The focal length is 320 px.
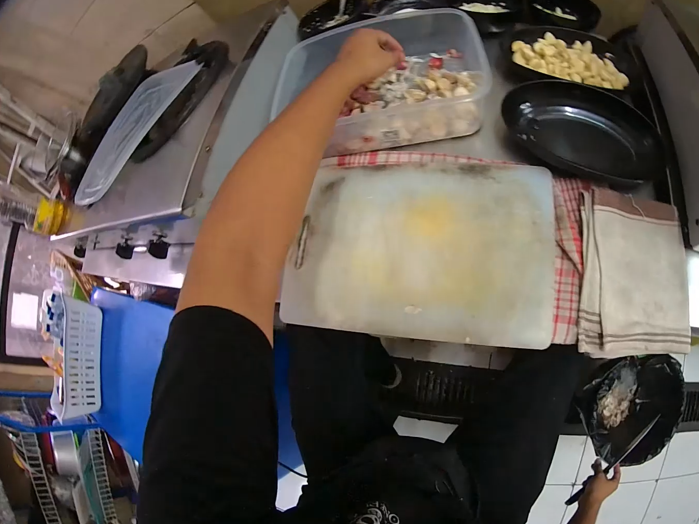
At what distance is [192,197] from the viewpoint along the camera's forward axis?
0.353 metres

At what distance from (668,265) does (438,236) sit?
312 mm

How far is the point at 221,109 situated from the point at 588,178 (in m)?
0.491

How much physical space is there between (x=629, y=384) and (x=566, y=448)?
0.964ft

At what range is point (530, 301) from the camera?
0.315 meters

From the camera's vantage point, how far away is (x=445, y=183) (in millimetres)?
378

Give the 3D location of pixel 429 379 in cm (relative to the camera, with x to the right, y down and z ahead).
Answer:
(25.8, 38.6, 97.3)

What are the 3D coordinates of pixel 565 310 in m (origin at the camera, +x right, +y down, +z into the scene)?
(0.244, 0.052, 0.300)

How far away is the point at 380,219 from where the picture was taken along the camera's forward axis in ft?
1.317

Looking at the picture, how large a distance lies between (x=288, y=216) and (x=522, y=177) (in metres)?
0.281

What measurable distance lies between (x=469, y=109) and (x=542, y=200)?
0.519ft

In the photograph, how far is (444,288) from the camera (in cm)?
35.6

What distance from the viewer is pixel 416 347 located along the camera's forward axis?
100.2cm

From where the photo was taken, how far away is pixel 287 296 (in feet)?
1.429

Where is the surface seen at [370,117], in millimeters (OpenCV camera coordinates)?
(24, -208, 425)

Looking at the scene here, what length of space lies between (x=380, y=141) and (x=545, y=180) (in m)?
0.222

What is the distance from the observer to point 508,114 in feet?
1.106

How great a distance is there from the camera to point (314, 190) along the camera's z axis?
447mm
